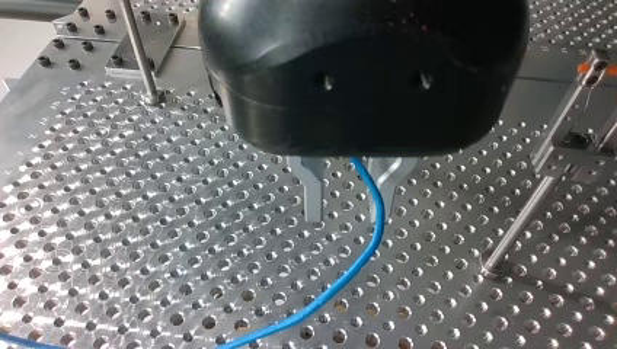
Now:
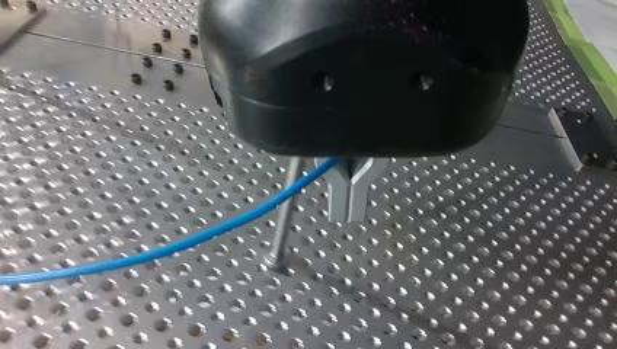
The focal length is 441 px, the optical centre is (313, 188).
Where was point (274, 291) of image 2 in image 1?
[498, 302]
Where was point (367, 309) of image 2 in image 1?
[597, 315]
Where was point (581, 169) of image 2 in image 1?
out of view
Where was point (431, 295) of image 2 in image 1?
out of view
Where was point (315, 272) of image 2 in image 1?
[532, 278]
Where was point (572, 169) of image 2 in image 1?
out of view
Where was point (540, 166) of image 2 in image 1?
out of view
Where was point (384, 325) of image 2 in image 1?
out of view
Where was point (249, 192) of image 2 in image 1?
[438, 196]
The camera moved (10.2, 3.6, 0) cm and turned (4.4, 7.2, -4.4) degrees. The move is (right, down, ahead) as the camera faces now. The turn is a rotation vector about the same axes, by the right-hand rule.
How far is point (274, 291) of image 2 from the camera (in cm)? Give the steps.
Same point in image 1: (498, 302)
Lens distortion: small
Without the rotation = (498, 302) rotated by (-4.4, -7.2, 4.4) degrees = (429, 345)
Disparity in x = 429 - 274 = 155 px
Pixels from centre = 429 - 313 = 116 px
Depth = (focal length * move right - pixels from centre * move ahead) / disparity = (441 * 10.2 - 116 * 0) / 155 = (4498.2 - 0) / 155 = 4498.2 / 155 = 29.0 cm
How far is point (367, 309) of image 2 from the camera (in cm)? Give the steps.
Same point in image 1: (597, 315)
Lens distortion: small
Without the rotation = (597, 315) rotated by (-4.4, -7.2, 4.4) degrees = (519, 361)
Disparity in x = 519 - 367 = 152 px
Pixels from centre = 519 - 313 = 206 px
Depth = (focal length * move right - pixels from centre * move ahead) / disparity = (441 * 10.2 - 206 * 0) / 152 = (4498.2 - 0) / 152 = 4498.2 / 152 = 29.6 cm
